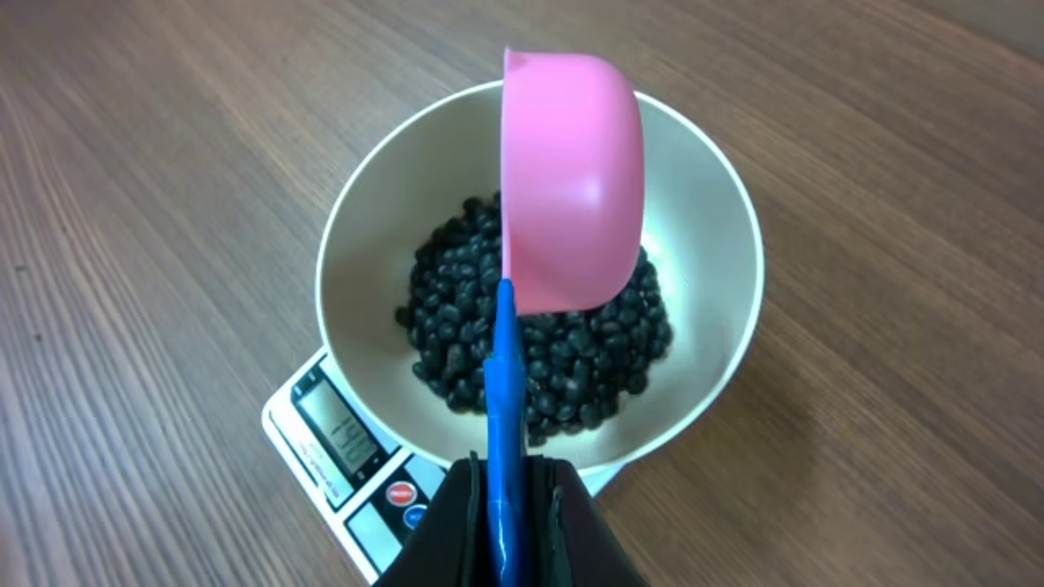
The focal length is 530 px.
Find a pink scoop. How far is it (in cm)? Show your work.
Pixel: (571, 123)
Endpoints: (572, 54), (572, 310)
Span in pixels = 310 - 54 = 256 px
Actual span: about 6.6 cm
Depth = focal length * actual span / span in pixels = 530 * 6.6 / 256 = 13.7 cm
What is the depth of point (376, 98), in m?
0.377
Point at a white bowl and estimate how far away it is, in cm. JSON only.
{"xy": [433, 163], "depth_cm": 24.8}
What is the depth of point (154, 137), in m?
0.394
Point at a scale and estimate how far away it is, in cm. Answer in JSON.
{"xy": [371, 483], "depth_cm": 25.8}
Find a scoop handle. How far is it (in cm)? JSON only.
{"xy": [506, 374], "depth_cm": 8.9}
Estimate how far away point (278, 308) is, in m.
0.323
